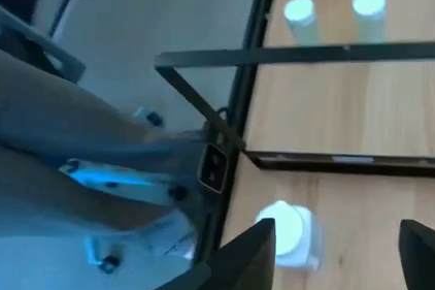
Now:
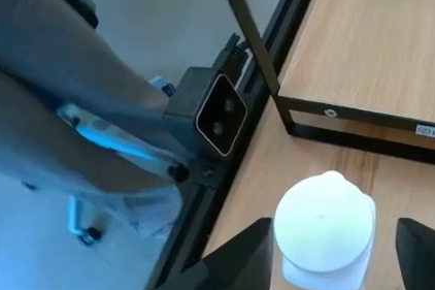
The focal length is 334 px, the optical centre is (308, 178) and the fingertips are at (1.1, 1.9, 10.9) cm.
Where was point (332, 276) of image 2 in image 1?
[290, 254]
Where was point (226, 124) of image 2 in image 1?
[216, 172]
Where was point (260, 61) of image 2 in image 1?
[226, 133]
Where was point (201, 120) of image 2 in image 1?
[201, 176]
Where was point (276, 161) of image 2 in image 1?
[253, 186]
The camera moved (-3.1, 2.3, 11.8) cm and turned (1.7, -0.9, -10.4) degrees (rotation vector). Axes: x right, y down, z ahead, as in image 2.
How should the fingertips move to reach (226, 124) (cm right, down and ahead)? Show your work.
In image 1: (216, 172)
Lens distortion: small
With the camera's turn undone = (216, 172) rotated by (-1.7, 0.9, 10.4) degrees = (223, 166)
Disparity in y = 166 - 124 = 42 px
Pixels from centre = 166 - 178 = -12 px
Depth = (focal length * move down - pixels from centre * move ahead) / disparity = (334 * 2.3 - (-12) * 11.8) / 42 = (768.2 - (-141.6)) / 42 = 909.8 / 42 = 21.7 cm
Right of the camera = (x - centre x) * depth / focal length = (226 - 308) * 21.7 / 334 = -5.3 cm
Down from the camera = (y - centre y) * depth / focal length = (124 - 178) * 21.7 / 334 = -3.5 cm
Offset = (right, down, depth) - fingertips = (-5.3, -3.5, 21.7) - (1.1, 1.9, 10.9) = (-6.4, -5.4, 10.8) cm
Between the fingers? no
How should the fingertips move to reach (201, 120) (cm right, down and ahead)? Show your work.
In image 1: (201, 176)
Lens distortion: small
With the camera's turn undone = (201, 176) rotated by (-1.7, 0.9, 10.4) degrees = (208, 167)
Disparity in y = 167 - 120 = 47 px
Pixels from centre = 167 - 178 = -11 px
Depth = (focal length * move down - pixels from centre * move ahead) / disparity = (334 * 2.3 - (-11) * 11.8) / 47 = (768.2 - (-129.8)) / 47 = 898 / 47 = 19.1 cm
Right of the camera = (x - centre x) * depth / focal length = (201 - 308) * 19.1 / 334 = -6.1 cm
Down from the camera = (y - centre y) * depth / focal length = (120 - 178) * 19.1 / 334 = -3.3 cm
Offset = (right, down, depth) - fingertips = (-6.1, -3.3, 19.1) - (1.1, 1.9, 10.9) = (-7.2, -5.2, 8.2) cm
Between the fingers? no
